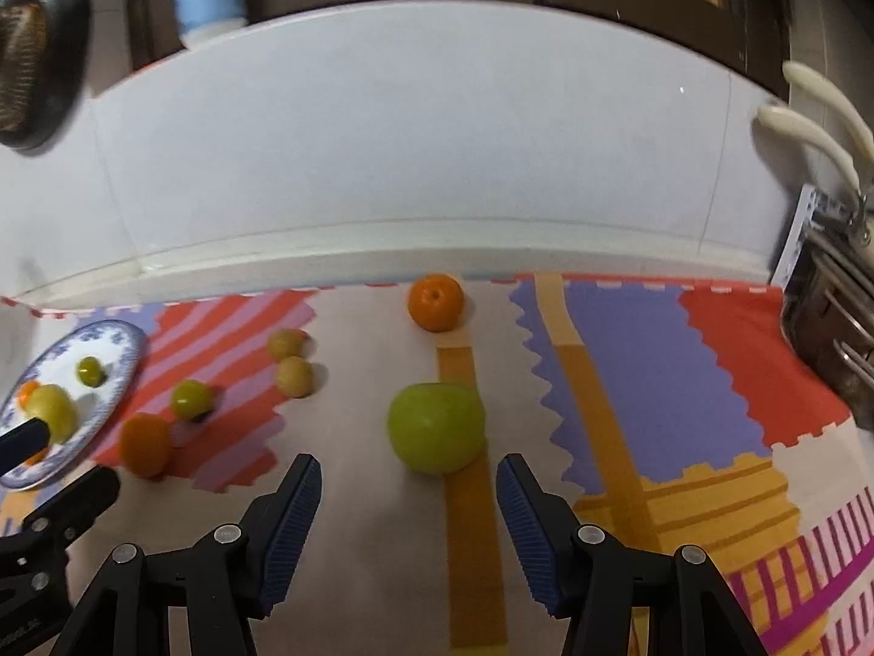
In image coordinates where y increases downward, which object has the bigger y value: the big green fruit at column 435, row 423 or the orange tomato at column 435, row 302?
The big green fruit
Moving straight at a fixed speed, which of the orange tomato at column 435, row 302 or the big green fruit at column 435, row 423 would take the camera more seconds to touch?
The orange tomato
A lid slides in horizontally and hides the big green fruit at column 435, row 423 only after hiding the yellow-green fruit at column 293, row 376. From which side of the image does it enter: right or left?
Left
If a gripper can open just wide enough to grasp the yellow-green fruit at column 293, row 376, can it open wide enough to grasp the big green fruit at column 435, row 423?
No
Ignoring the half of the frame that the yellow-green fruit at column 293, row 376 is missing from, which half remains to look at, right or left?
Left
